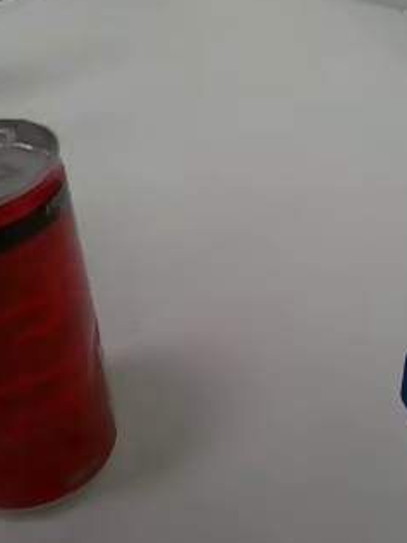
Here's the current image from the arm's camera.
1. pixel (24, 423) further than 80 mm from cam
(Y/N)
Y.
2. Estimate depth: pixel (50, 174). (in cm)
15.4 cm.
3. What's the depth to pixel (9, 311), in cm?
15.8 cm.
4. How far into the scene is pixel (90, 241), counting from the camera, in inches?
12.5 in.
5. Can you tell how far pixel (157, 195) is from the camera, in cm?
34.7 cm.
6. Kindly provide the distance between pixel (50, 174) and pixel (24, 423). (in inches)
2.7 in.
